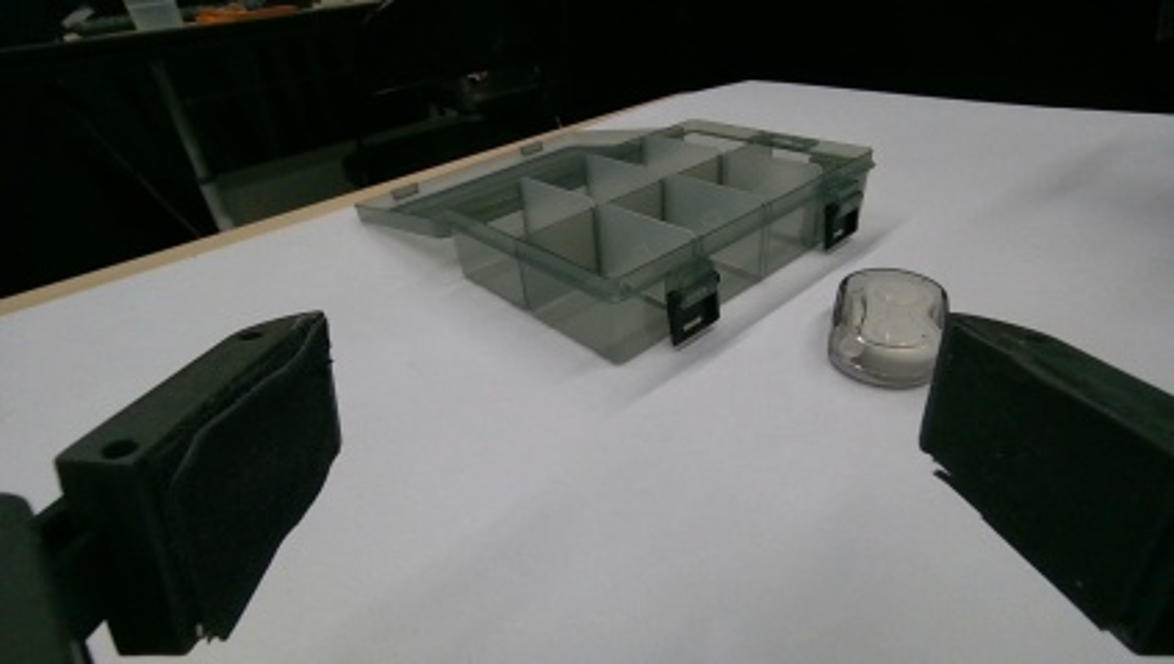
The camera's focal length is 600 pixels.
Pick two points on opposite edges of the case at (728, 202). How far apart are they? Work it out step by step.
Physical span ≈ 21.5 cm
Endpoints: (477, 283), (870, 158)
Apparent span = √((870 - 477)² + (283 - 158)²) = 412 px
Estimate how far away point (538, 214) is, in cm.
33.3
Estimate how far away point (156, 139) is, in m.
1.447
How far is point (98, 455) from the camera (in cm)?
5.5
